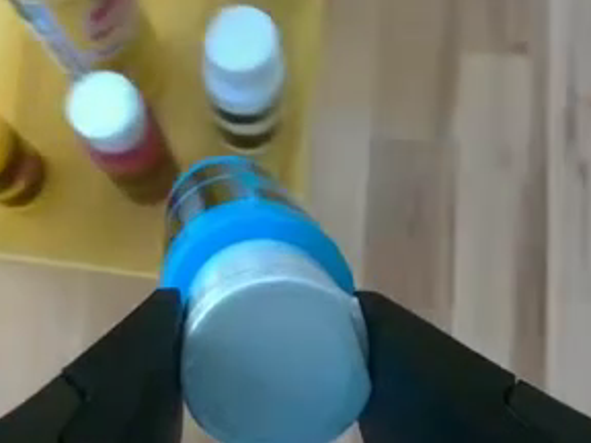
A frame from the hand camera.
[INFO] d(the blue bottle located at column 253, row 306, the spot at pixel column 304, row 327): 0.3 inches
[INFO] d(the spot at pixel column 581, row 226, the spot at pixel column 167, row 441): 11.8 inches
[INFO] d(the spot at pixel column 19, row 267, the spot at pixel column 507, row 339): 9.6 inches
[INFO] d(the spot at pixel column 419, row 146, the spot at pixel column 546, row 238): 3.0 inches
[INFO] camera range to the blue bottle located at column 253, row 306: 3.4 inches
